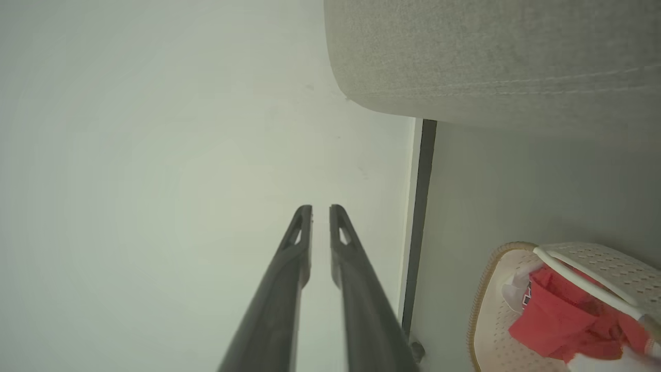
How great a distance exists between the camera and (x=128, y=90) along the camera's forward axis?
515mm

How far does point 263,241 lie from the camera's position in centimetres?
73.0

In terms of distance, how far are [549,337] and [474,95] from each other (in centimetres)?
40.0

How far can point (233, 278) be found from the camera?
0.76 metres

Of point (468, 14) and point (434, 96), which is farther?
point (434, 96)

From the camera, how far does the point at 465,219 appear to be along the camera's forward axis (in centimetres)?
62.0

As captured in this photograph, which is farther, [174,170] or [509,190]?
[174,170]

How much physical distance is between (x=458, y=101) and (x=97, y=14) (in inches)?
26.35

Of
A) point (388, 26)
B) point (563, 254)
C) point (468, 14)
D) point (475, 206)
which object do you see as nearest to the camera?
point (468, 14)

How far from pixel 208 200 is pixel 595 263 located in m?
0.73

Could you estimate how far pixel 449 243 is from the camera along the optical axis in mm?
692

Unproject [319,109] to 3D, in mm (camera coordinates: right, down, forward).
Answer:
(-31, -229, 608)

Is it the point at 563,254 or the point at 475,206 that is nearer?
the point at 563,254

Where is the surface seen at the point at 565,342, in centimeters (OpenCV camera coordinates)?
(33.6, 20.1, 34.5)

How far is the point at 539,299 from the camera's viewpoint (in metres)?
0.34

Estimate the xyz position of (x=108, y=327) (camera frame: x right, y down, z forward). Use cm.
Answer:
(-68.5, 37.8, 73.5)

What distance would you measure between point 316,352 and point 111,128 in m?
0.96

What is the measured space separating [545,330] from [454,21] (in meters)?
0.44

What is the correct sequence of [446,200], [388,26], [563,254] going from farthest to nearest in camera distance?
1. [446,200]
2. [563,254]
3. [388,26]

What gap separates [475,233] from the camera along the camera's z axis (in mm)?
593

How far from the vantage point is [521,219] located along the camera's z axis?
18.58 inches

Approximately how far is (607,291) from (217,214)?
734mm

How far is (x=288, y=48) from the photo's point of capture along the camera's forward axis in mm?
543
